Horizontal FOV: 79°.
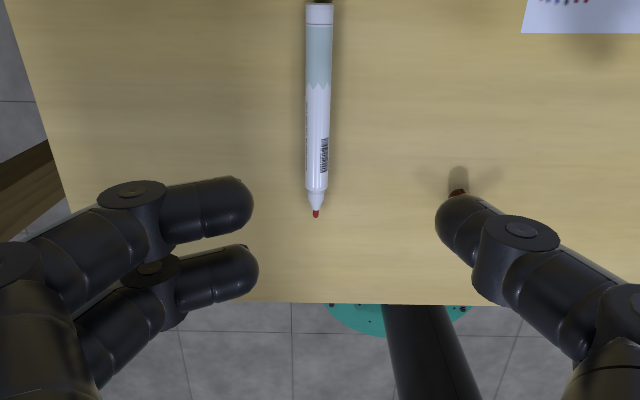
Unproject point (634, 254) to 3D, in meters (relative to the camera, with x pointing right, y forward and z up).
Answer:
(0.239, 0.294, -0.041)

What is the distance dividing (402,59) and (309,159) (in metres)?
0.08

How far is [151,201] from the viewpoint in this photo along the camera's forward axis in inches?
3.60

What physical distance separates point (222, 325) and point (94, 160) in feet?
3.94

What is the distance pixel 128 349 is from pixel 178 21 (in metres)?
0.19

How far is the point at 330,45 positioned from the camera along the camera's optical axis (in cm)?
21.5

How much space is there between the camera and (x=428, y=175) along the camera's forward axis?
26.4cm

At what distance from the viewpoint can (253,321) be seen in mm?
1341

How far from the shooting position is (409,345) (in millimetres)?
868

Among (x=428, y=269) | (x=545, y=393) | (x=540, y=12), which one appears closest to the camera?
(x=540, y=12)

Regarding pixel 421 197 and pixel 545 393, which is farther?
pixel 545 393

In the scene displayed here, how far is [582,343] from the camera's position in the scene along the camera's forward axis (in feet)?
0.26

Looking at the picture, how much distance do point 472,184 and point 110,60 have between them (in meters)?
0.24

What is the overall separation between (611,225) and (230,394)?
1555mm

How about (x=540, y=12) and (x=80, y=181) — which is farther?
(x=80, y=181)

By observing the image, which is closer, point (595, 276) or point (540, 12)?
point (595, 276)

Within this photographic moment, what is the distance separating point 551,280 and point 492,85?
18.2cm

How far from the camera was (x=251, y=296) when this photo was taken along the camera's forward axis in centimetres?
31.4

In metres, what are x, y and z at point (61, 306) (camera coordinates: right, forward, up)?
(-0.044, 0.066, -0.018)

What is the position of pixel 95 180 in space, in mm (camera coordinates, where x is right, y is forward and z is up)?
(-155, 266, 13)

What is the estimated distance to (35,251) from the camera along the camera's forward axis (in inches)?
2.81

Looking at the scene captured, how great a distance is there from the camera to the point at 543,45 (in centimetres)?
22.5

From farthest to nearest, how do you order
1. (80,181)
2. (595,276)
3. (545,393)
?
(545,393)
(80,181)
(595,276)
